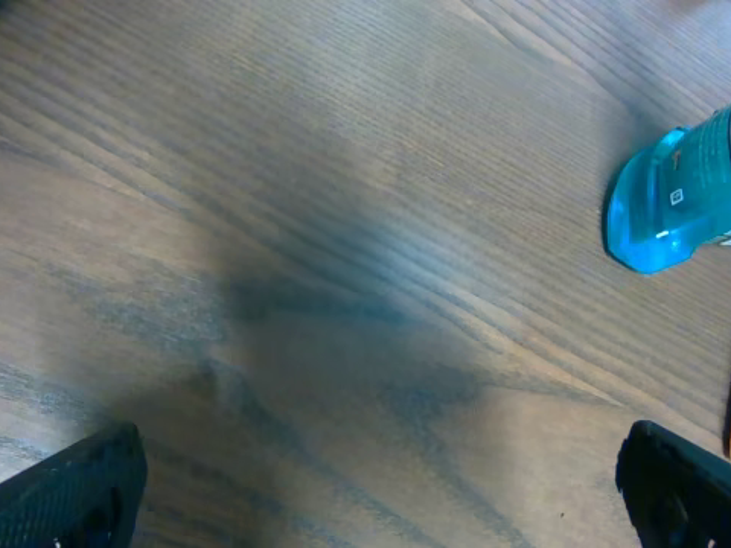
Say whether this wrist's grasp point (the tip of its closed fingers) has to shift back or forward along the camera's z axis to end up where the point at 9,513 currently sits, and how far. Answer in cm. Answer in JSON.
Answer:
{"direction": "back", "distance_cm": 3.0}

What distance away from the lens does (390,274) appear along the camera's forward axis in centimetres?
20.3

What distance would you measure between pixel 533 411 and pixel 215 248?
0.14 metres

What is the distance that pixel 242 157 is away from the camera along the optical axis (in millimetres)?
198

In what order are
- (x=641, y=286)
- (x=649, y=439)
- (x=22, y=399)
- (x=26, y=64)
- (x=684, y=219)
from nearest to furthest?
(x=649, y=439) < (x=22, y=399) < (x=26, y=64) < (x=684, y=219) < (x=641, y=286)

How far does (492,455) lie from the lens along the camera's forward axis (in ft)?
0.63

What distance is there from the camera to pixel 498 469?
0.626ft

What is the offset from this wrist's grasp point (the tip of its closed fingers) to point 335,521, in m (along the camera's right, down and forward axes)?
(-0.012, 0.050, 0.071)

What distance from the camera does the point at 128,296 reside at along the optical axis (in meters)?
0.17

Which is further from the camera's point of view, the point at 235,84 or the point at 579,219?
the point at 579,219

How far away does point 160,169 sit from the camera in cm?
18.6

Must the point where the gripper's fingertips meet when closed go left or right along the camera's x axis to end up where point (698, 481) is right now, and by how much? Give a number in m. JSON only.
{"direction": "right", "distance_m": 0.047}

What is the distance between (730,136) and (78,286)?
24.9 cm

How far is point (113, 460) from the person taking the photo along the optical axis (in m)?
0.09

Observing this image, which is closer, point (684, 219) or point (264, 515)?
point (264, 515)

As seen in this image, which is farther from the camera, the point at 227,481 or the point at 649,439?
the point at 227,481

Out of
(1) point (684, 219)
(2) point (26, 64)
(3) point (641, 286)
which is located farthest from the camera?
(3) point (641, 286)

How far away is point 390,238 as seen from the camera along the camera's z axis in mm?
208

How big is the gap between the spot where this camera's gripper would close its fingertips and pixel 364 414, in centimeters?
8.8

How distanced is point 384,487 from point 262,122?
15.1 centimetres

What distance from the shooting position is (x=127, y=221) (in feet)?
0.58

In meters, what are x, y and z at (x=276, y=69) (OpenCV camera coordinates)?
(-0.039, -0.090, 0.218)

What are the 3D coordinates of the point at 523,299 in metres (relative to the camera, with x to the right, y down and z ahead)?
(0.071, 0.011, 0.220)

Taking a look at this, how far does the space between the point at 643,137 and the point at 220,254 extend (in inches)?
9.92

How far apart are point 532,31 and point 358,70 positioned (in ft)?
0.40

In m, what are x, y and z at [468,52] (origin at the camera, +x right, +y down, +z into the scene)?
(0.055, -0.118, 0.261)
